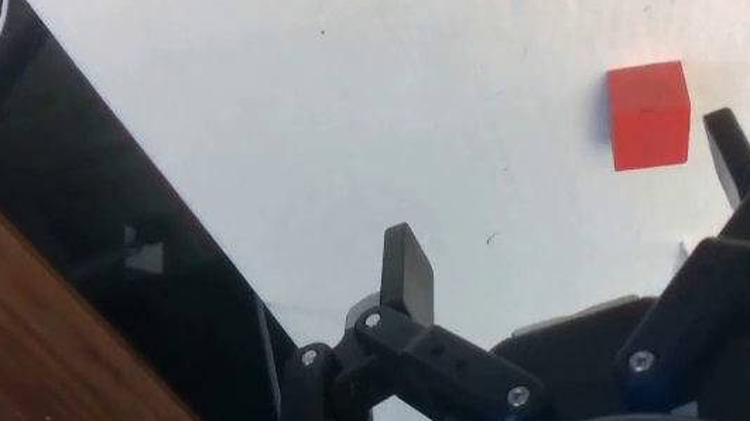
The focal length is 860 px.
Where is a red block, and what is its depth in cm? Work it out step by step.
Position in the image: (647, 116)
Edge pixels: (645, 66), (655, 167)
Apparent size = √((655 − 645)² + (167 − 66)²) = 101 px
True size ≈ 6.8 cm
Depth = focal length × true size / apparent size = 860 × 6.8 / 101 = 57.9 cm
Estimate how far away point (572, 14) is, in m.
0.56
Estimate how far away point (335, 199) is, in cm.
69.4
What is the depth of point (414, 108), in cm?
62.4
